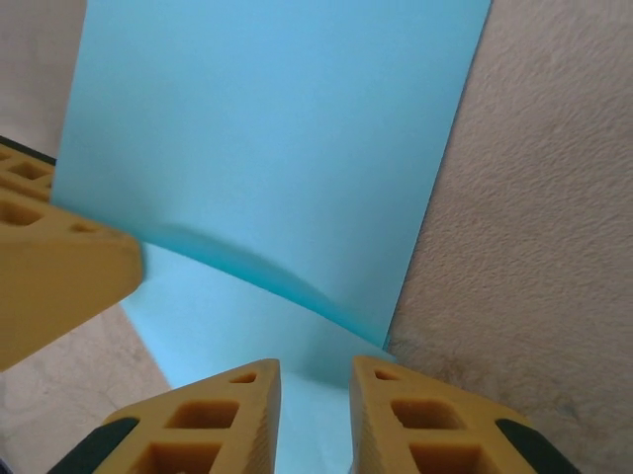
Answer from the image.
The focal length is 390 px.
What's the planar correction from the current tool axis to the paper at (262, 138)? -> Left by 1.4 centimeters; up by 4.9 centimeters
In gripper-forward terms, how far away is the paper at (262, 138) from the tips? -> About 3.2 centimeters
